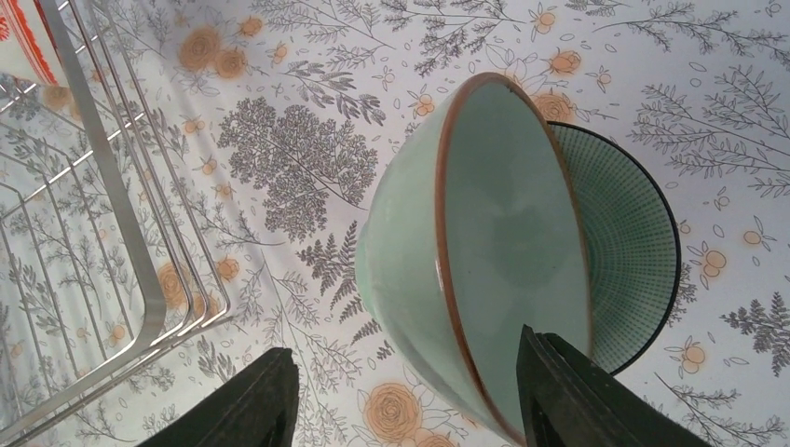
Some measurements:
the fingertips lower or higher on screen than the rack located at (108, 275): Lower
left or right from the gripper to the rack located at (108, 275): Left
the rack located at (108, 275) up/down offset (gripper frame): Down by 12.1 cm
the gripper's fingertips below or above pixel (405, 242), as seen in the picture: Below
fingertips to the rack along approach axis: 22.6 cm
